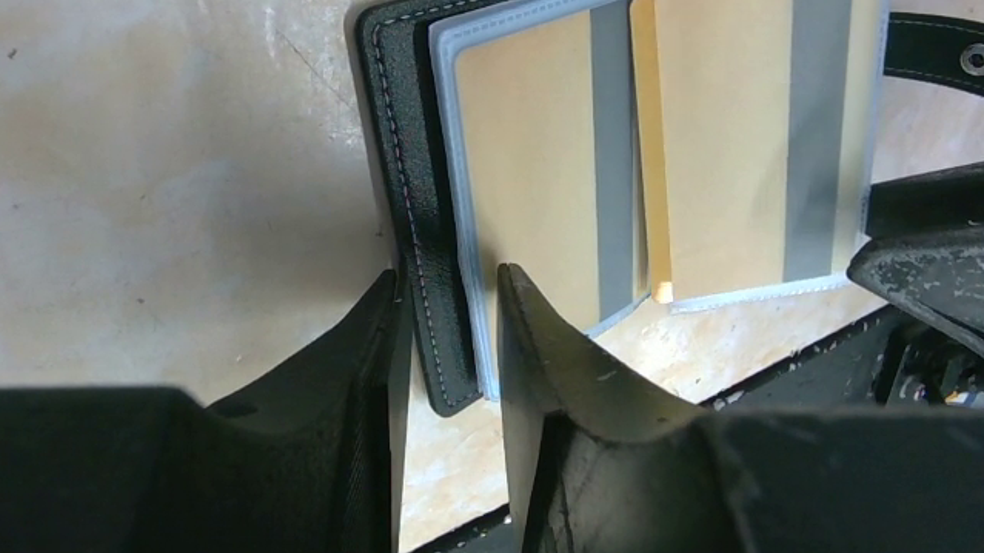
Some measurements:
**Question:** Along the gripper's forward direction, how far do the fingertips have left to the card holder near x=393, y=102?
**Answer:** 1.6 cm more.

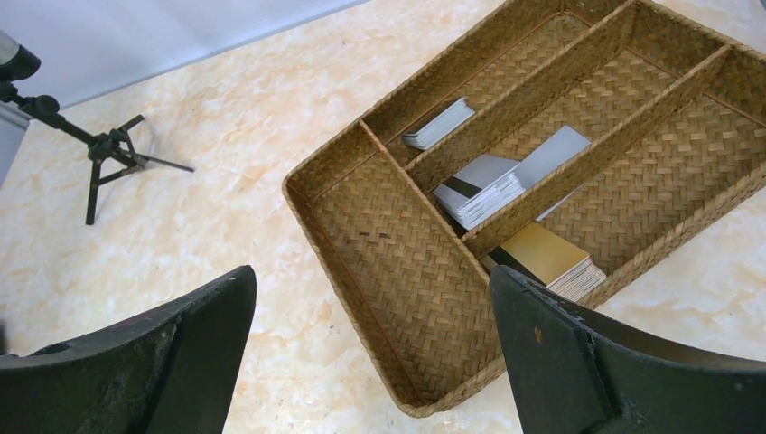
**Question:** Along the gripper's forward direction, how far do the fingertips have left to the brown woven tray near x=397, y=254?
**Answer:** 13.7 cm more.

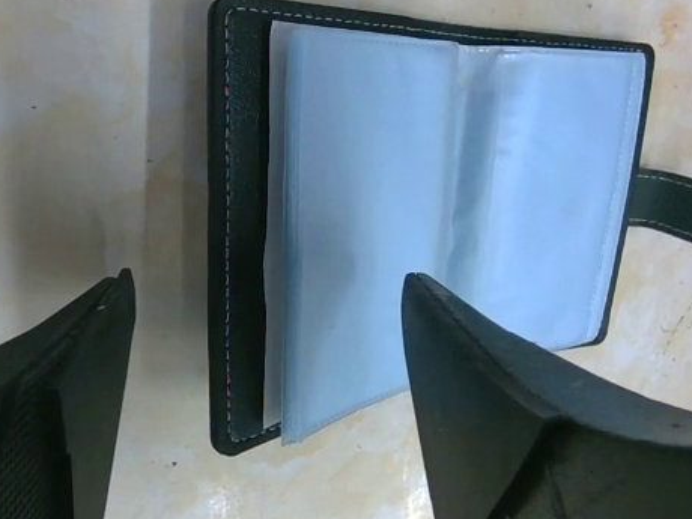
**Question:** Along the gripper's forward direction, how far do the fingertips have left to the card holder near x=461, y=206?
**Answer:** 3.9 cm more.

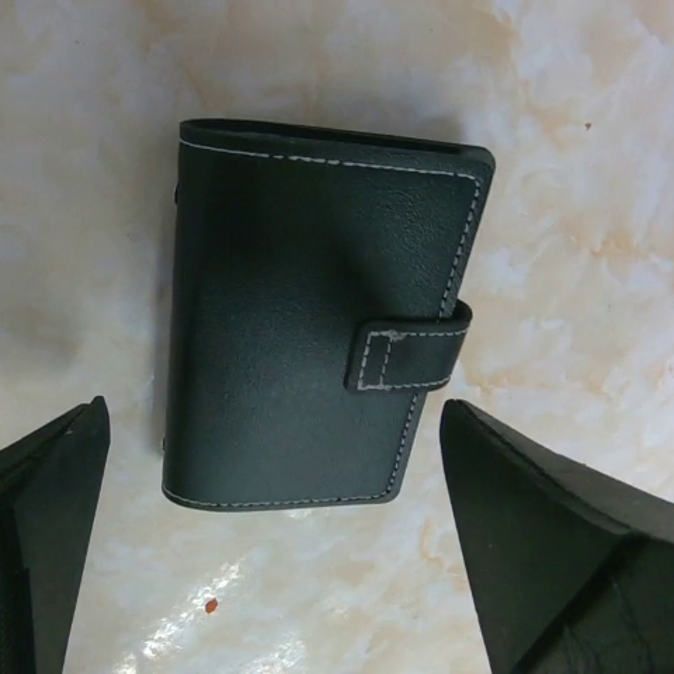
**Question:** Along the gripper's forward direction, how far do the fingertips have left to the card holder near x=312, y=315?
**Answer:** 1.8 cm more.

